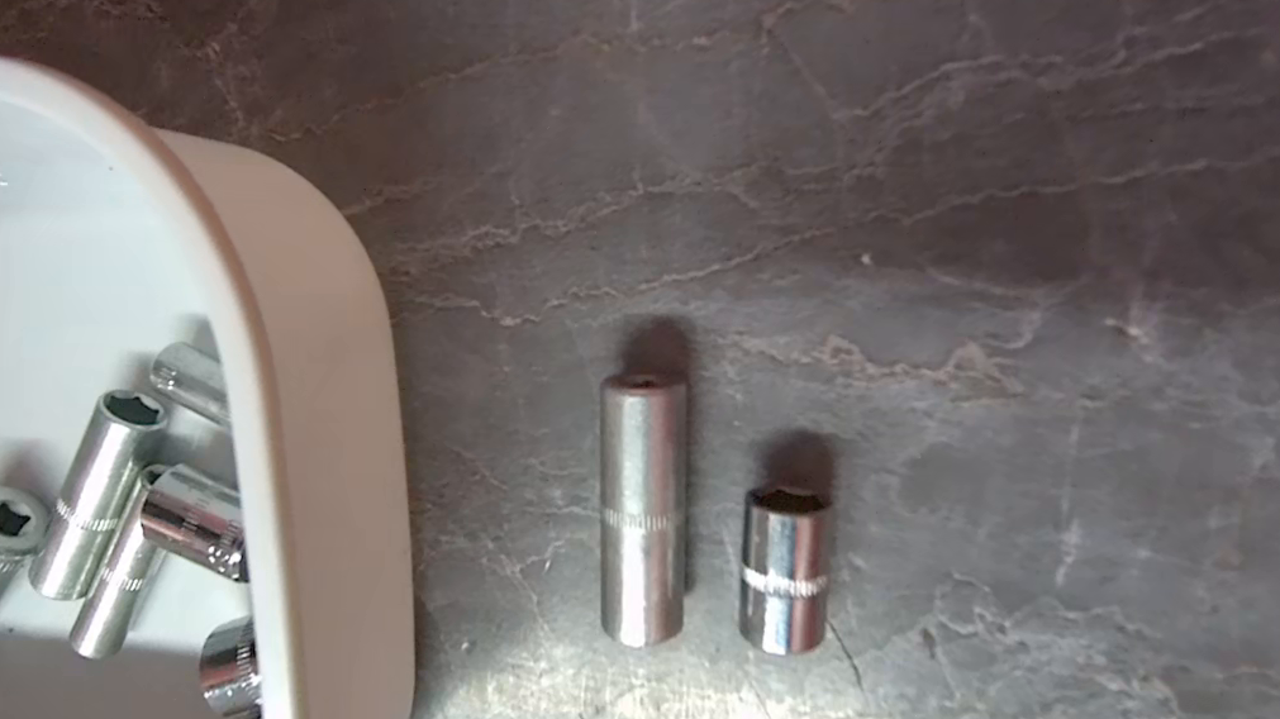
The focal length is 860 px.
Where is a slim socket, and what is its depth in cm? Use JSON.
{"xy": [643, 406], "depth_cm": 16.0}
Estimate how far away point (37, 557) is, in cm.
20.3
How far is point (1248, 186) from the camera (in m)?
0.14
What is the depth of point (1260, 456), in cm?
15.0
